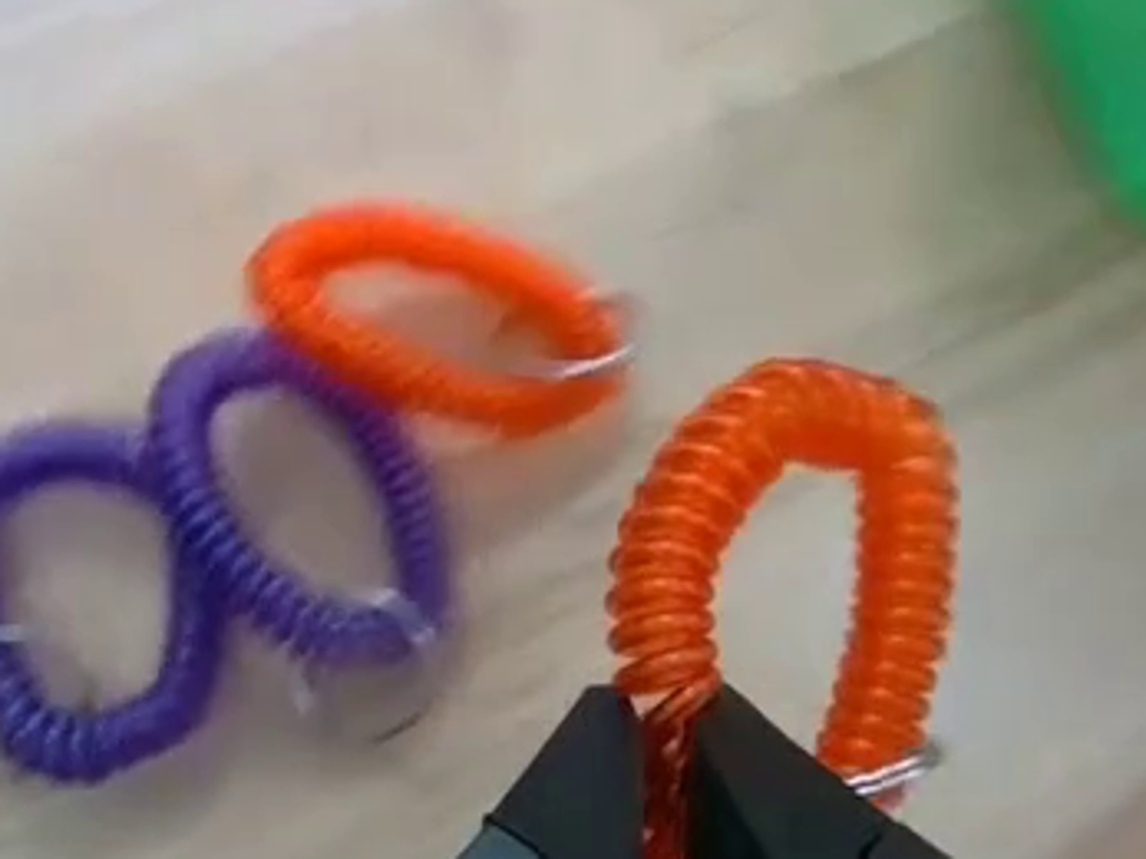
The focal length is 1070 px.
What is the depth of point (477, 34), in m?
0.203
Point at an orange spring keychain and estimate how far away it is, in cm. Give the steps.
Location: (371, 232)
Edges: (261, 246), (612, 390)
Span in pixels = √((612 − 261)² + (390 − 246)²) = 379 px
True span ≈ 6.4 cm
Depth = focal length × true span ÷ span in pixels = 1070 × 6.4 ÷ 379 = 18.1 cm
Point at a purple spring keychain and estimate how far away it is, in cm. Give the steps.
Location: (341, 632)
Edges: (233, 332), (362, 664)
Span in pixels = √((362 − 233)² + (664 − 332)²) = 356 px
True span ≈ 5.8 cm
Depth = focal length × true span ÷ span in pixels = 1070 × 5.8 ÷ 356 = 17.4 cm
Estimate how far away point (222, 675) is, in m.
0.179
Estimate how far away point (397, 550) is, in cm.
18.3
